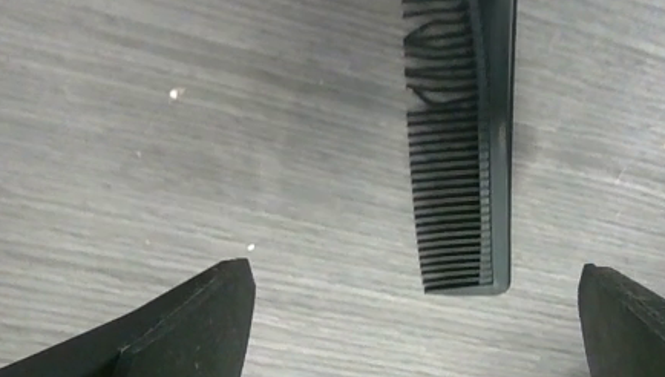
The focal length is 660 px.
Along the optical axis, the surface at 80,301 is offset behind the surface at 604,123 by 3.1 cm.
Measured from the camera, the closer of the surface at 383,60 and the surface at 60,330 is the surface at 383,60.
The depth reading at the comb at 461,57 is 14.9 cm.
